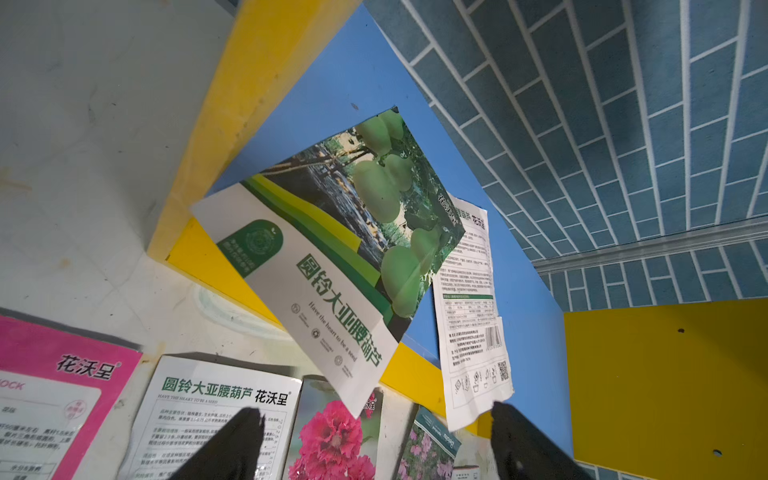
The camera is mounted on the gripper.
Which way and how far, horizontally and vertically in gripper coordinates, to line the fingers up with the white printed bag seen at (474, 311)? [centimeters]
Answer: right by 9 cm, down by 6 cm
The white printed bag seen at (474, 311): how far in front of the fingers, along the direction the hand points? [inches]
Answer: 5 in
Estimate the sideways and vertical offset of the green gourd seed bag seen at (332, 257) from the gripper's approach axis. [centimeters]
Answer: left by 2 cm, up by 3 cm
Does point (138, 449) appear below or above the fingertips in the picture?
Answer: below
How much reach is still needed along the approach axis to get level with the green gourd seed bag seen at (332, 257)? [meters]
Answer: 0.06 m
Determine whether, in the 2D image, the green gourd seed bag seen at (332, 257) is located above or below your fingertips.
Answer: above
